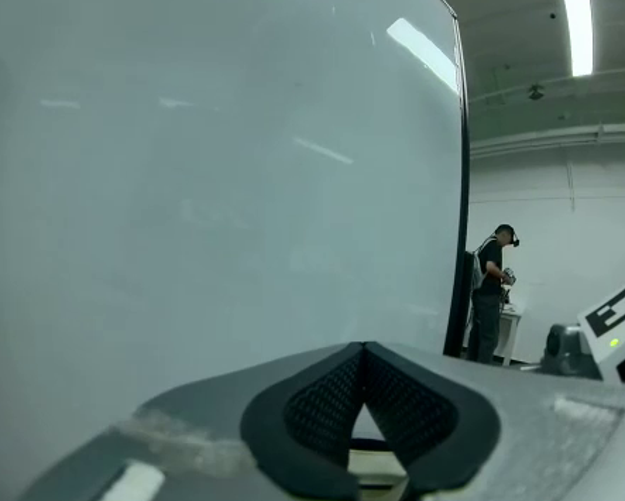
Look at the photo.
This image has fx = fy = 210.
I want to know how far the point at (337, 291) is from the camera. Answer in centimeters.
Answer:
approximately 17.1 cm
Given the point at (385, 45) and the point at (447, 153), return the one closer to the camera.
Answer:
the point at (385, 45)
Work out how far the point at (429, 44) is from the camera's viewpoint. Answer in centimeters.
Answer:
approximately 20.8 cm
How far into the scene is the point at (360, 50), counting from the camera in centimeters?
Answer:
approximately 15.8 cm
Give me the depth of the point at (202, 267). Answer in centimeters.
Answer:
approximately 12.5 cm
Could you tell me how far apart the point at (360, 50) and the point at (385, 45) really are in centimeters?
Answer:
approximately 5.1 cm
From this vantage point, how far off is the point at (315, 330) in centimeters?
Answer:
approximately 16.4 cm
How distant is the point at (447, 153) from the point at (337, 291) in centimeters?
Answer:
approximately 24.2 cm
